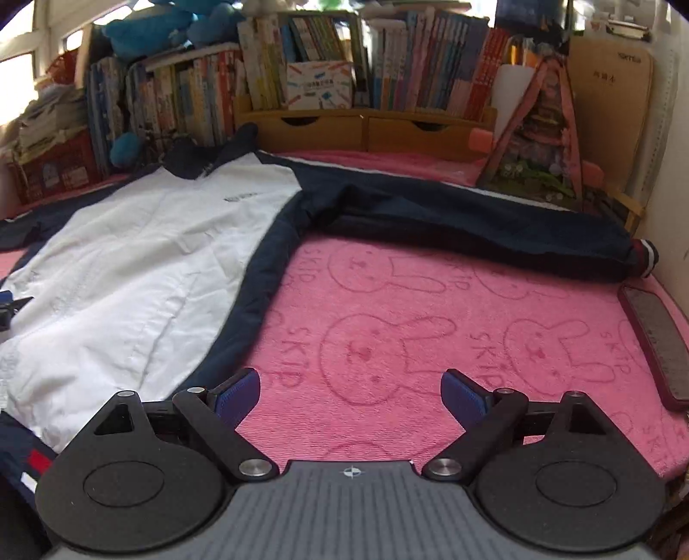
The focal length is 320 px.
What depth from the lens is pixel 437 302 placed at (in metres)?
0.26

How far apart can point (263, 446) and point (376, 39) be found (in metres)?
0.62

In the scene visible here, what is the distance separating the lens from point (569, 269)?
0.920 ft

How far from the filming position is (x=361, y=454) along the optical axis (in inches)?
6.31

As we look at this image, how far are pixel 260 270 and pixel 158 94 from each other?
57.0 centimetres

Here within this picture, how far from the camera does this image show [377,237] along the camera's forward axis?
32.3 centimetres

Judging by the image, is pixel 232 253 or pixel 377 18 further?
pixel 377 18

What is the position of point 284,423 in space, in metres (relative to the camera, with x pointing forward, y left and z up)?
(0.173, 0.039, -0.073)

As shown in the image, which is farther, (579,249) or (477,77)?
(477,77)

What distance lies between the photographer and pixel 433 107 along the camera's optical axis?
1.752 ft

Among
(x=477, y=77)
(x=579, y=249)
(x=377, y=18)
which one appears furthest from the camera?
(x=477, y=77)

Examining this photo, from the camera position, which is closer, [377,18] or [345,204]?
[345,204]

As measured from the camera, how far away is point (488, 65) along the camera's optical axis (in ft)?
1.50

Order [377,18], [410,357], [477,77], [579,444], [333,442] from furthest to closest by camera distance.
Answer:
[477,77]
[377,18]
[410,357]
[333,442]
[579,444]

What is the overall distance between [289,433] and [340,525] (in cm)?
13.7

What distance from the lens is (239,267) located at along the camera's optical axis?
0.855ft

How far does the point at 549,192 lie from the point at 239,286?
1.435 ft

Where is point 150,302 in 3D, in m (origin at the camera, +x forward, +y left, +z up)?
(0.230, 0.167, -0.005)

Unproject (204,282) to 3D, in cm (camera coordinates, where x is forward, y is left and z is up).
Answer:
(25.1, 12.3, 1.1)

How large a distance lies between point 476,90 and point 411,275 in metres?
0.47

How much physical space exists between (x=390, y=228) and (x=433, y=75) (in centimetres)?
40.7

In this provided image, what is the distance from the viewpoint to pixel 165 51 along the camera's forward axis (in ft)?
1.39

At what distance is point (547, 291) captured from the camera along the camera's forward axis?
273 mm
